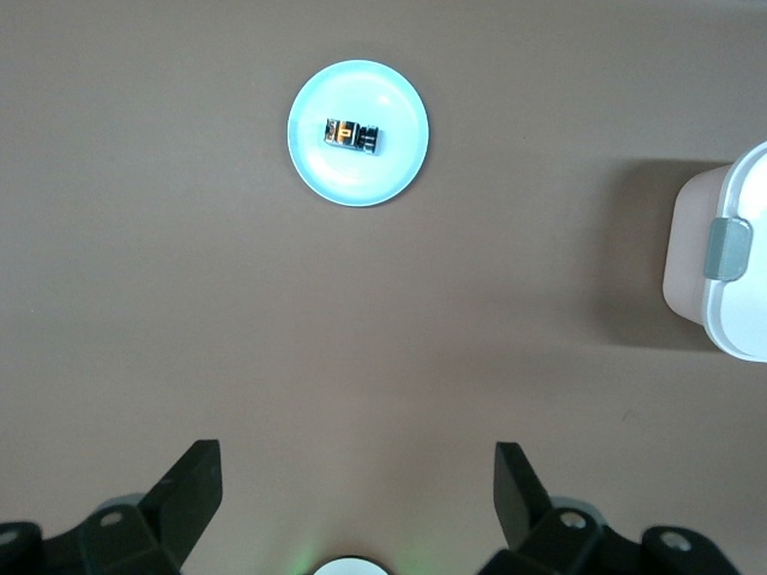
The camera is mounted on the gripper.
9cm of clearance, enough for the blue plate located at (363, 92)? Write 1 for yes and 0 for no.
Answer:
0
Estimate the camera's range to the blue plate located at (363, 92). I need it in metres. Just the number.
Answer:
0.607
